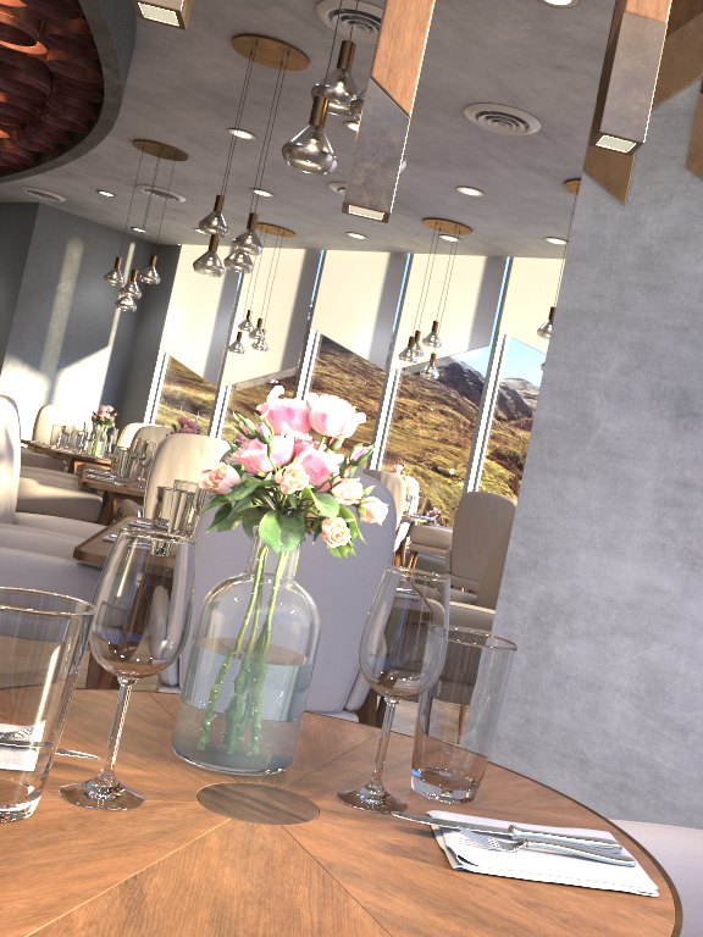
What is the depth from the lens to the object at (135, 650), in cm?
99.7
